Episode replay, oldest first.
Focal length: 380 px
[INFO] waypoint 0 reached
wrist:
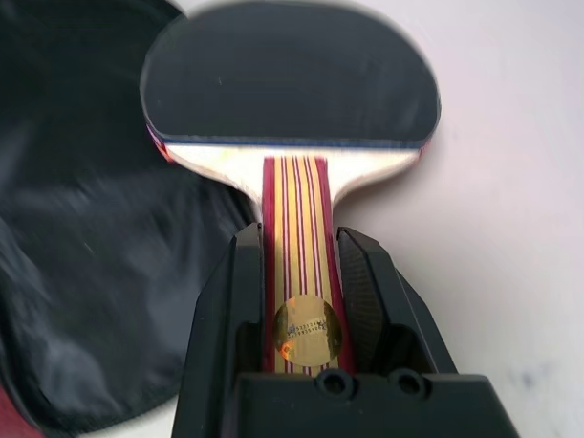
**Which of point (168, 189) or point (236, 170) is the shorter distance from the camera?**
point (236, 170)

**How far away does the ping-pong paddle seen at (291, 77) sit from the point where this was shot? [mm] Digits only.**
182

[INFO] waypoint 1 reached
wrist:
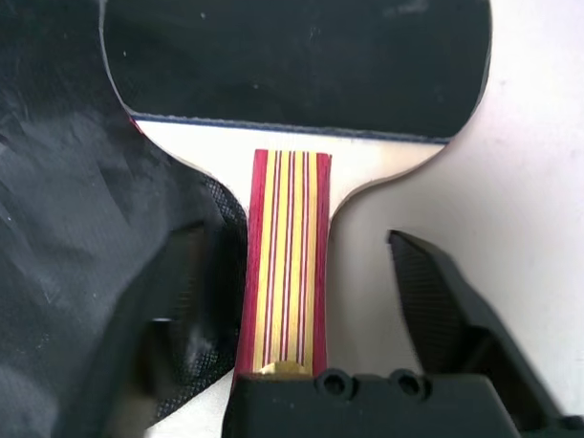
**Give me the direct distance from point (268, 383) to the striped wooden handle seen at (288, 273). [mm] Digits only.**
56

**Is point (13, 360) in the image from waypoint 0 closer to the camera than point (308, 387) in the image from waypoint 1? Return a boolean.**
False

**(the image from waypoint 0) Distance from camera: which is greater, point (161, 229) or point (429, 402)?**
point (161, 229)

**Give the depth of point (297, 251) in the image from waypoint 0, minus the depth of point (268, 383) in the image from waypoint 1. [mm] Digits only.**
63

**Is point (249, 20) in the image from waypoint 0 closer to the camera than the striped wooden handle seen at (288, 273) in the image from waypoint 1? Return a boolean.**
False

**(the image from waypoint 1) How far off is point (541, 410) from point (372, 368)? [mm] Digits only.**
68

